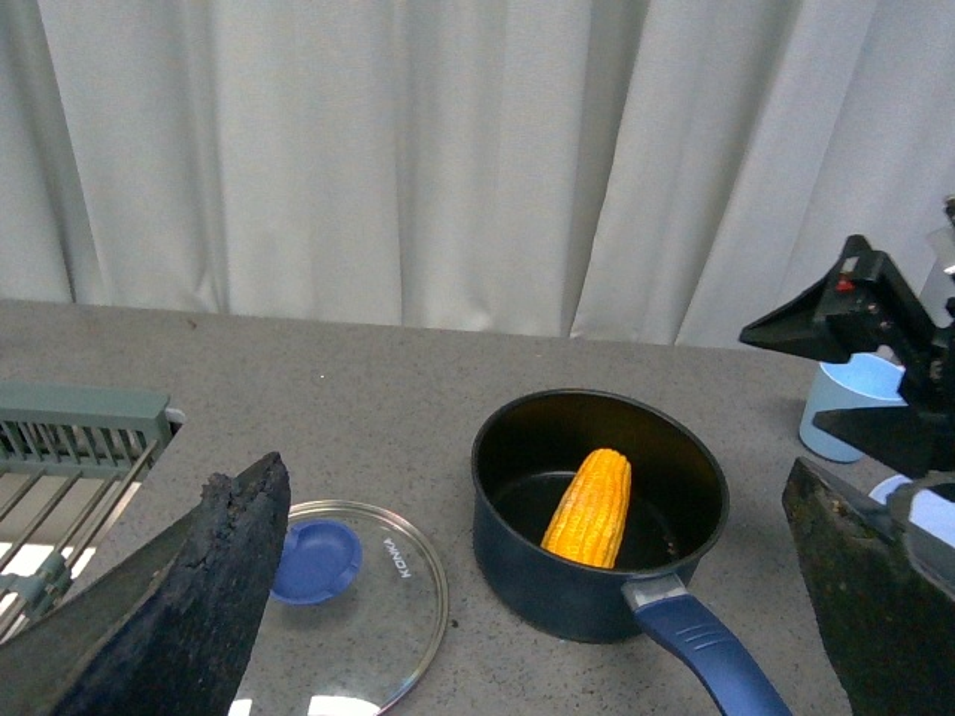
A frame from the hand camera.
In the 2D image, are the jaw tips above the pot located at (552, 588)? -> Yes.
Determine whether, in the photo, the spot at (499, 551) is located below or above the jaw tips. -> In the photo, the spot at (499, 551) is below the jaw tips.
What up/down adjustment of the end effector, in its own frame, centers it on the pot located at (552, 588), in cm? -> The up/down offset of the pot located at (552, 588) from the tool axis, in the end effector's frame, is 22.3 centimetres down.
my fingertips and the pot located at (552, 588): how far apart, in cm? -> The pot is located 27.7 centimetres from the end effector's fingertips.
